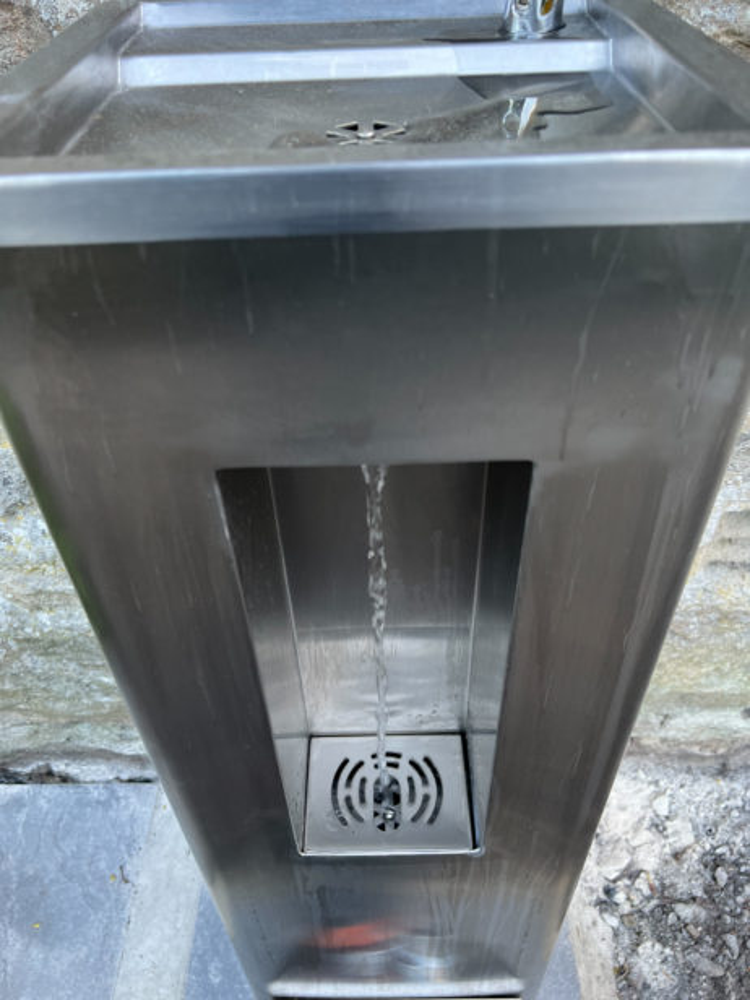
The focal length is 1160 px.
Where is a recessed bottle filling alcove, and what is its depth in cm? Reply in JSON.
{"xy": [418, 645], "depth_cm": 81.4}
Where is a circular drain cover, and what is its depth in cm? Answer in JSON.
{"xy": [390, 802], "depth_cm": 83.6}
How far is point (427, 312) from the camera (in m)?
0.542
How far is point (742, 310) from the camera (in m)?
0.543
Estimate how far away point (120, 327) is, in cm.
54.5
